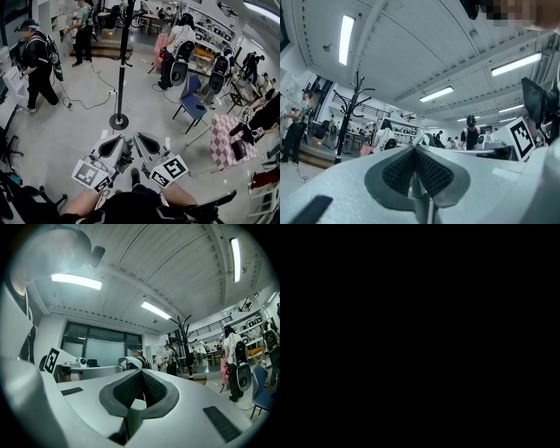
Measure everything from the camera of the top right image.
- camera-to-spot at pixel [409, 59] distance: 1.79 m
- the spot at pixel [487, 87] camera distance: 2.43 m
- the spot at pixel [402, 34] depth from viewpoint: 1.21 m
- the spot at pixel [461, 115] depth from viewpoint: 4.92 m
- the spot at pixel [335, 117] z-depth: 5.49 m
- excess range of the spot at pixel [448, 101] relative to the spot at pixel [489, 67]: 1.92 m
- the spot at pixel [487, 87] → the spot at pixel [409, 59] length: 2.59 m
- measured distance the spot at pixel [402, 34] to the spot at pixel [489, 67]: 2.15 m
